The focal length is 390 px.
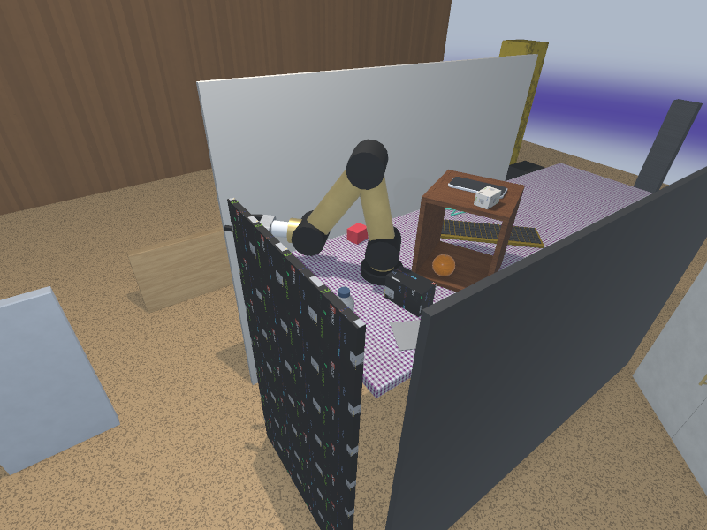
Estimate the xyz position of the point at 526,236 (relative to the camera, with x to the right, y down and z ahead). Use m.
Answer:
(0.634, -0.105, 1.441)

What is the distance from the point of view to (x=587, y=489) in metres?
1.64

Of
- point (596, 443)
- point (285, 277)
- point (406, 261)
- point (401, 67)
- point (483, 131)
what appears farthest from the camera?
point (483, 131)

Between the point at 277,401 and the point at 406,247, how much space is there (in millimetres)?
718

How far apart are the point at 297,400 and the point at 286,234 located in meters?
0.50

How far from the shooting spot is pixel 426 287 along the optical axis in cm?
106.5

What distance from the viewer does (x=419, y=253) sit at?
47.01 inches

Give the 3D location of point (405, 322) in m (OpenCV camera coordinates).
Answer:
(0.140, 0.157, 1.063)

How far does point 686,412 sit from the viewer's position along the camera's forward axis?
5.777 feet

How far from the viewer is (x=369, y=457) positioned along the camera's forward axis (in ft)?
5.66

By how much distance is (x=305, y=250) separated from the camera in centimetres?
119.8

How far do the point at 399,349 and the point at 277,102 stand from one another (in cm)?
95.6

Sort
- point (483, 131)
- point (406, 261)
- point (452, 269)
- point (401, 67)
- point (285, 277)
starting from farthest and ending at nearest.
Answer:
point (483, 131) > point (401, 67) > point (406, 261) > point (452, 269) > point (285, 277)

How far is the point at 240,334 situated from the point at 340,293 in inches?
59.82

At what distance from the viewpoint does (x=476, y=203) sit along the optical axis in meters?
1.04

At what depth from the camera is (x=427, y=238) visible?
4.016 ft

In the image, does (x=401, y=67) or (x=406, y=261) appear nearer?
(x=406, y=261)

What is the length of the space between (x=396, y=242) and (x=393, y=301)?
17.4cm

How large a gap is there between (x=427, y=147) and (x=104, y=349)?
2.06 metres

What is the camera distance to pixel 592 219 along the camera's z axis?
5.264 feet

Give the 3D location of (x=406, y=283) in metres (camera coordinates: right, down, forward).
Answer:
(0.145, 0.050, 1.079)

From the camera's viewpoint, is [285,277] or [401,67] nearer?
[285,277]
